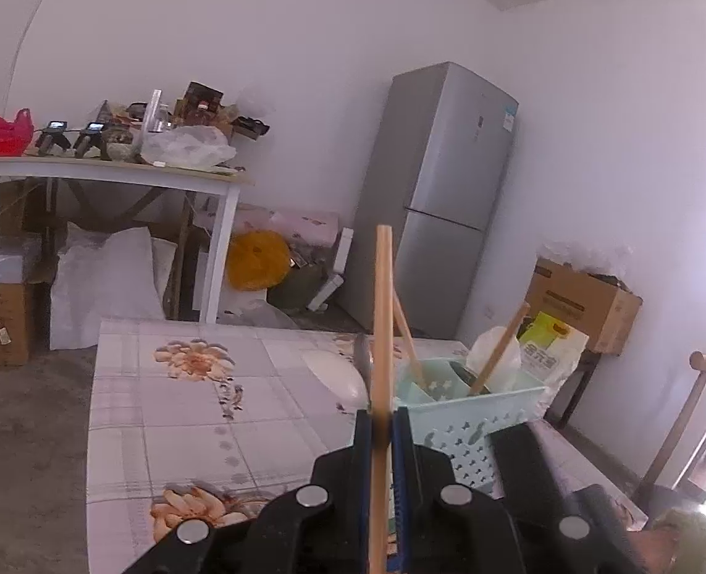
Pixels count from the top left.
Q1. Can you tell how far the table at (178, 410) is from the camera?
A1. 37cm

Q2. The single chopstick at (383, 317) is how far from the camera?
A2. 14cm

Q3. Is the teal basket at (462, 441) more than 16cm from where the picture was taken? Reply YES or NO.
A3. YES

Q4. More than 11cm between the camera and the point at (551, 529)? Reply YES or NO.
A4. NO

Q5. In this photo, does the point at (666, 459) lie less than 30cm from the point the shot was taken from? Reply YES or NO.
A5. NO

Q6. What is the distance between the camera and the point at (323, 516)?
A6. 7cm

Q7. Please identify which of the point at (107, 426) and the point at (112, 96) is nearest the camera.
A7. The point at (107, 426)

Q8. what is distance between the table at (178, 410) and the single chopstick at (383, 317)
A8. 33cm

